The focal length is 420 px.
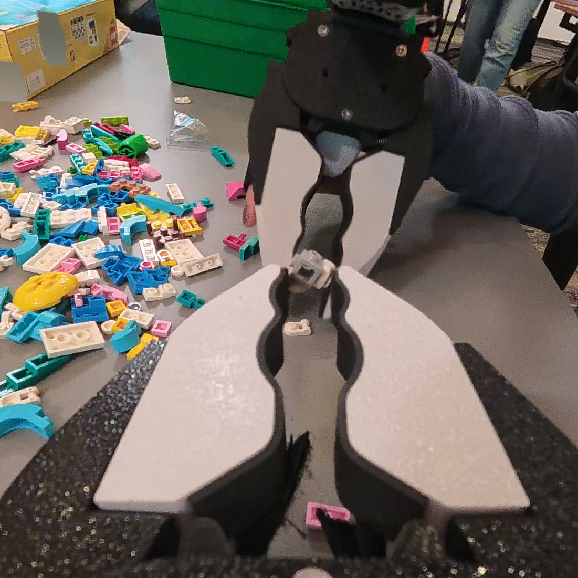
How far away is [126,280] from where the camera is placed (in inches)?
9.88

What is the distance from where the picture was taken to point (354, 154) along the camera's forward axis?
240mm

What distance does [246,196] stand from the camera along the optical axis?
1.117 ft

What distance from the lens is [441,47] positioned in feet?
12.618

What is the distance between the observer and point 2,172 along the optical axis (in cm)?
31.4

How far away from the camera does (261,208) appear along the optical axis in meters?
0.218

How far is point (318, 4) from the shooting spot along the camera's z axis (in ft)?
1.461

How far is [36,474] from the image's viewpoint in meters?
0.068

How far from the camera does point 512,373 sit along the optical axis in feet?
0.745

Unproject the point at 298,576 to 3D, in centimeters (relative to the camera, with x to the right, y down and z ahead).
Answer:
(0.1, 3.5, 5.0)
